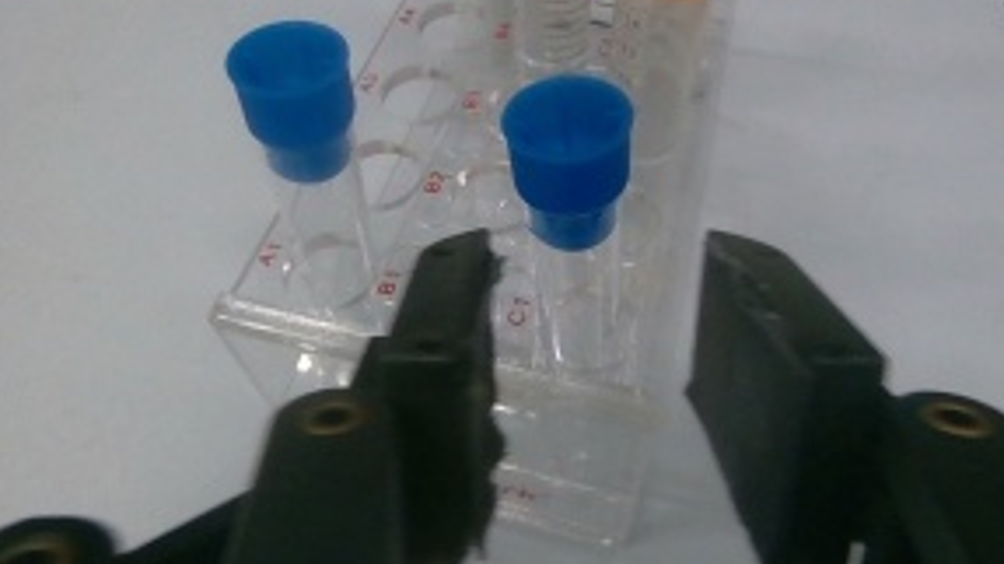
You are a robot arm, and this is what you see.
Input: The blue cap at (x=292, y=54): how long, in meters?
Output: Approximately 0.022 m.
